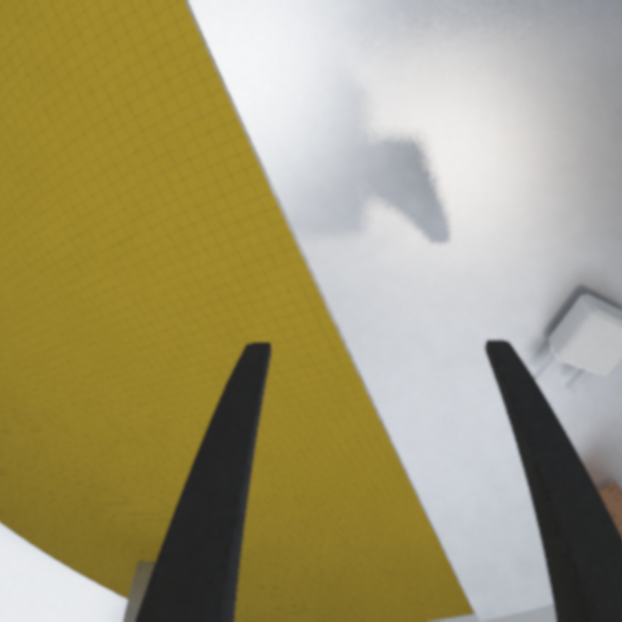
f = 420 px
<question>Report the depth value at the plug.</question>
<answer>156 mm</answer>
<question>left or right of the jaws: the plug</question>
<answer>right</answer>
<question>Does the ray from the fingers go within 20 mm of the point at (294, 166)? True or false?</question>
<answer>false</answer>
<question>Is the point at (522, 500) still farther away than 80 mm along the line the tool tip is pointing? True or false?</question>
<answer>false</answer>
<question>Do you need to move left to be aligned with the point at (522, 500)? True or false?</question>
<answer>false</answer>
